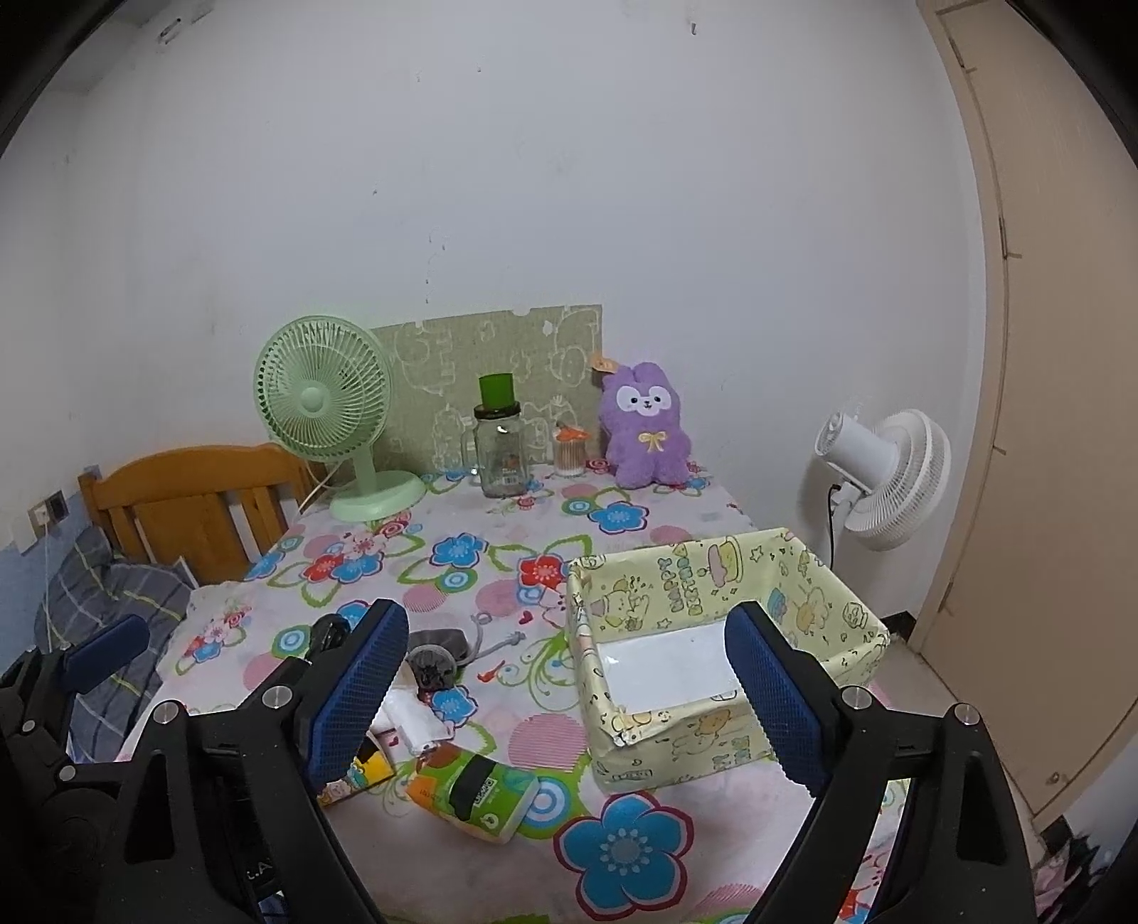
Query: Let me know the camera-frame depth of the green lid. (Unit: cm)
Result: 63.1 centimetres
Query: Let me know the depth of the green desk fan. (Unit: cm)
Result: 50.9 centimetres
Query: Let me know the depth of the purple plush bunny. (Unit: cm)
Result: 66.6 centimetres
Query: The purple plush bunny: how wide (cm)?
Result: 11.8 centimetres
